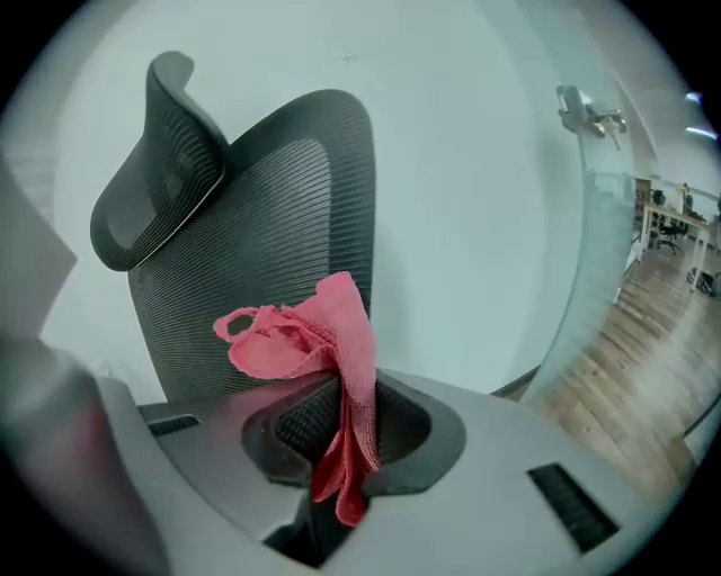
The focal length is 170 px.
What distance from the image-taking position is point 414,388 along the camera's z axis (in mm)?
69

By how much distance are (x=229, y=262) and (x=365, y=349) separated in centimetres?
14.8

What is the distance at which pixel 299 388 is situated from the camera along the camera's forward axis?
7.0cm

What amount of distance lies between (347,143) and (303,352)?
0.503 ft

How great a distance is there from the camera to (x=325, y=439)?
0.251 feet

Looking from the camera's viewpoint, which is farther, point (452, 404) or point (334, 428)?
point (334, 428)

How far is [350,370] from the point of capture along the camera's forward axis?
0.281 ft

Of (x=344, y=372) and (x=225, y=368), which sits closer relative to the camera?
(x=344, y=372)

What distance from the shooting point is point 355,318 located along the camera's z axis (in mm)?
96

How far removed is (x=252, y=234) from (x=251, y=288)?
0.049 m

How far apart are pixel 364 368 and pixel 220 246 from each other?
0.552 feet

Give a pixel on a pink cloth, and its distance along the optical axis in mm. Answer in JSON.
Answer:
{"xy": [321, 333], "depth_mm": 99}

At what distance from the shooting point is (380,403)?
0.082 metres

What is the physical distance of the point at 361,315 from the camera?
97 mm

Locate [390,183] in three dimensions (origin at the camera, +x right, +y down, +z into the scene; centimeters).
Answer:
(2.5, -8.1, 12.4)

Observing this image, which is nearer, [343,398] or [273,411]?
[273,411]

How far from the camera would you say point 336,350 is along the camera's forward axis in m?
0.094

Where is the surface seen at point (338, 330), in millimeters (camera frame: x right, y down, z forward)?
(-12, 26, 94)
